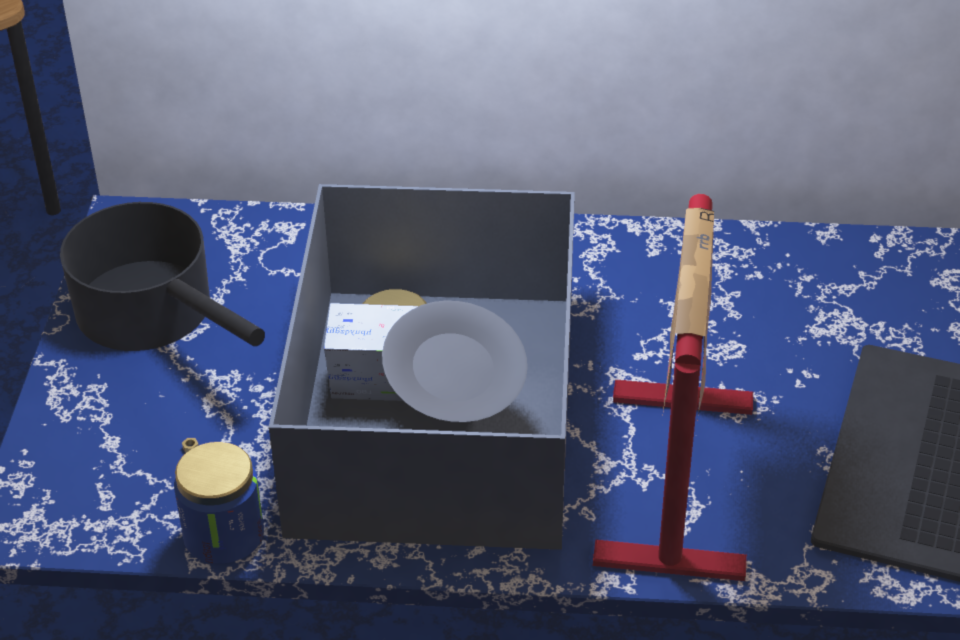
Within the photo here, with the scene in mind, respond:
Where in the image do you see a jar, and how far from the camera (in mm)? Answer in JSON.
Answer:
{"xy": [218, 503], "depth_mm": 1863}

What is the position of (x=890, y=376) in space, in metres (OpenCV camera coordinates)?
(0.477, 0.066, 2.112)

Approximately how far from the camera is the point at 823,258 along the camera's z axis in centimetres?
228.8

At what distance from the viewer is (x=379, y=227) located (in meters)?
2.168

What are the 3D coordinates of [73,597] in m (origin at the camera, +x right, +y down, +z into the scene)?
(-0.628, 0.429, 2.807)

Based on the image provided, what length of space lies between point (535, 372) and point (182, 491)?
471 mm

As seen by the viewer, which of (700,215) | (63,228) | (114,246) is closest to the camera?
(700,215)

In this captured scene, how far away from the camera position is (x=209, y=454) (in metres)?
1.899

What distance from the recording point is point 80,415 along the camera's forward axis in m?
2.094

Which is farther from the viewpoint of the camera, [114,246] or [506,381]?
[114,246]

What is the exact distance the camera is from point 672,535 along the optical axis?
187.2 cm

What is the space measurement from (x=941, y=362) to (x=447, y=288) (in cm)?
59.5

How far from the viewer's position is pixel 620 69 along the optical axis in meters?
2.270

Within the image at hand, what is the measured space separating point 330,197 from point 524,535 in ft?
1.592

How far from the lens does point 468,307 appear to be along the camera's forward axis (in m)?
2.035

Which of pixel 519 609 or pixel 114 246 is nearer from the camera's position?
pixel 519 609

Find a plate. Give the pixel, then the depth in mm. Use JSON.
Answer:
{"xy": [454, 361], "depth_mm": 2006}

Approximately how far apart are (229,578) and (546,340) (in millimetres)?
498

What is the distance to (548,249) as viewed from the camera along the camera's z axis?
2.175 m
